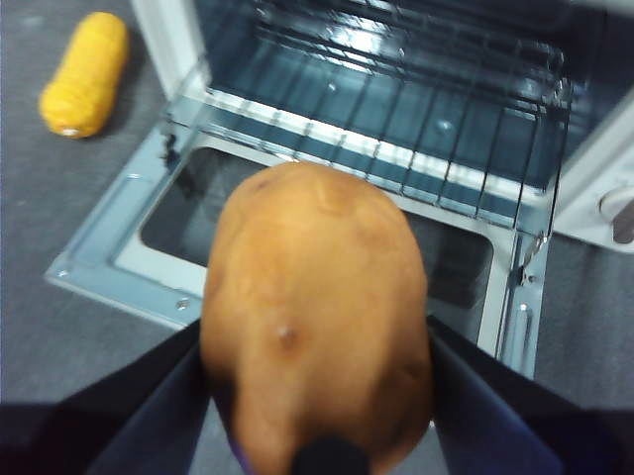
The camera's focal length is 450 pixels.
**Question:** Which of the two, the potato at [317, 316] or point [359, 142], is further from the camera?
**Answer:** Point [359, 142]

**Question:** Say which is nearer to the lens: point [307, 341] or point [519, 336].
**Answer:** Point [307, 341]

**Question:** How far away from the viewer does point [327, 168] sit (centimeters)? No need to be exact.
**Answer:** 11 centimeters

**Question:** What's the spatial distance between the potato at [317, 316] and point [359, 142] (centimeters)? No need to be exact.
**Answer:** 26 centimeters

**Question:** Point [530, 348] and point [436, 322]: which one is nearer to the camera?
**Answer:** Point [436, 322]

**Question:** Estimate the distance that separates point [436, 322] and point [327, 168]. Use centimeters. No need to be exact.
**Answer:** 5 centimeters

